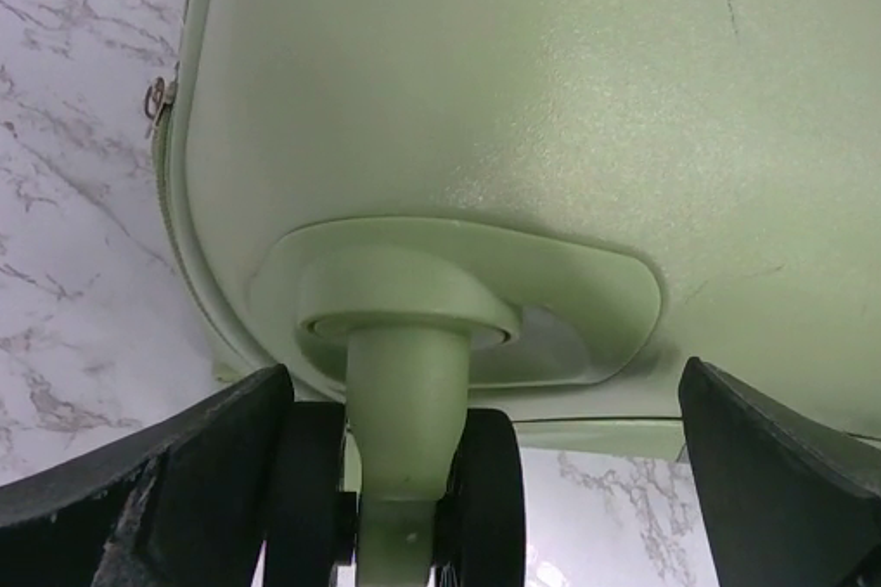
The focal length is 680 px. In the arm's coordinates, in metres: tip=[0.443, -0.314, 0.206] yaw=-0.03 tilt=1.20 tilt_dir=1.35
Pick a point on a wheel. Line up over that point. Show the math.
Wheel: pixel (483, 525)
Spot straight below the gripper: (474, 381)
Error right in the picture ≈ -0.009 m
Error up in the picture ≈ -0.029 m
Picture right, in the arm's axes = (cos(yaw), sin(yaw)) = (cos(-0.03), sin(-0.03)) = (1.000, -0.030)
Picture up, in the arm's axes = (-sin(yaw), cos(yaw)) = (0.030, 1.000)
Move = error right × picture right + error up × picture up = -0.009 × (1.000, -0.030) + (-0.029) × (0.030, 1.000) = (-0.010, -0.029) m
Target = tip + move = (0.443, -0.314) + (-0.010, -0.029) = (0.433, -0.343) m
Length of the move = √((-0.010)² + (-0.029)²) = 0.031 m
Lined up to begin with (within 0.02 m)? 0.031 ≥ 0.02, so no
